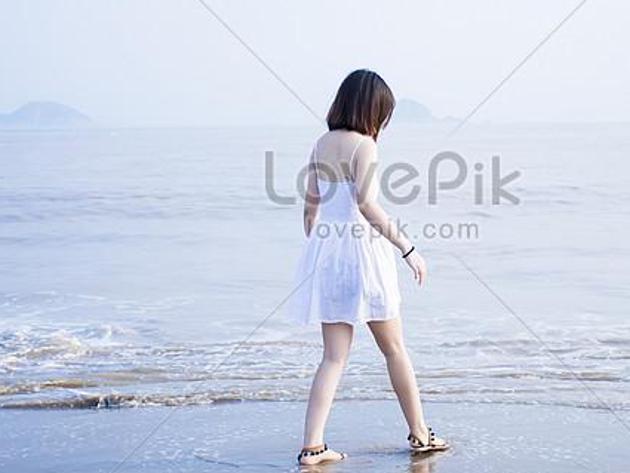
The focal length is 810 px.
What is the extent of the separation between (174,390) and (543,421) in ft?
7.24

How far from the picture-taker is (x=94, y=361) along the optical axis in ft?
19.5

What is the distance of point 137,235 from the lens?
1331 cm

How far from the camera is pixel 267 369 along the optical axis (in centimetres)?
554

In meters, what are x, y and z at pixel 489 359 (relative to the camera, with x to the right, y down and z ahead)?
(1.24, 0.87, 5.68)

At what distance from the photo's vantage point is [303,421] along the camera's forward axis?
170 inches

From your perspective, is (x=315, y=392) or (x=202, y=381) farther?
(x=202, y=381)

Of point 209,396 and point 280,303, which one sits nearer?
point 209,396

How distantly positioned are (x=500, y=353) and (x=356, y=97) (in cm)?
301

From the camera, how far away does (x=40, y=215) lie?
16.0m

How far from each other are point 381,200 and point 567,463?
1432 cm

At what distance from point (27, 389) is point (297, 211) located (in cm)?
1133

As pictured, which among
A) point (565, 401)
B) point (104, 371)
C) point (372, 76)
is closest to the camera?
point (372, 76)

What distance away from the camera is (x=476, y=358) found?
5.74 m

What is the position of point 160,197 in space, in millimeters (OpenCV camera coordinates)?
(-3462, -884, 18699)

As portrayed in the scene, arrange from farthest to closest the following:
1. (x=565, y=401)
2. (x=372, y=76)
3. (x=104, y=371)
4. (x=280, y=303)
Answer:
(x=280, y=303) → (x=104, y=371) → (x=565, y=401) → (x=372, y=76)

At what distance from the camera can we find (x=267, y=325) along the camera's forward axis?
6.97 metres

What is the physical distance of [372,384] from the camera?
4958 mm

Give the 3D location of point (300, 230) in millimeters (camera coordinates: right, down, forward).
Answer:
(-230, -100, 13340)

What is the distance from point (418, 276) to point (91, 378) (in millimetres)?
2725

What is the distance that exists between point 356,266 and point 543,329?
353 centimetres

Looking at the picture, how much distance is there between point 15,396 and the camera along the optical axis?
4.96m

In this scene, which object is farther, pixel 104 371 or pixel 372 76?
pixel 104 371
